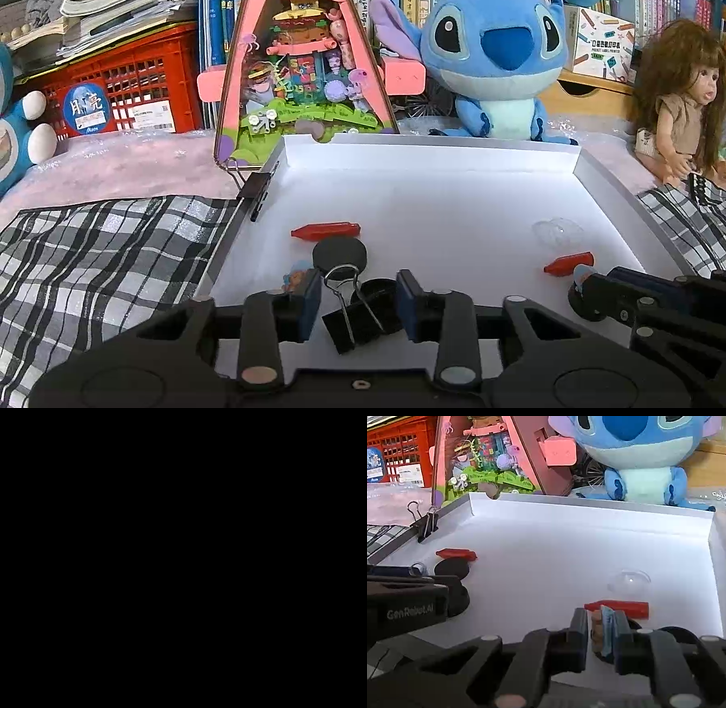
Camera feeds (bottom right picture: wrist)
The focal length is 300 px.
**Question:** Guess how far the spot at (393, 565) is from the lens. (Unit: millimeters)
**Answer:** 268 millimeters

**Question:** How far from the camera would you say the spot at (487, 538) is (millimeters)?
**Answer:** 320 millimeters

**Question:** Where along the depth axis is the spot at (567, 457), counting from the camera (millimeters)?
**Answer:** 349 millimeters

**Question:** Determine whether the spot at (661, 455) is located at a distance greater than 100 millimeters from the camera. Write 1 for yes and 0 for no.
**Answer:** 1

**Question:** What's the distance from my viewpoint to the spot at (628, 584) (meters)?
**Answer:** 0.237 meters

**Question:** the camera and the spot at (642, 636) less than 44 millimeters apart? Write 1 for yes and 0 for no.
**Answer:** 0

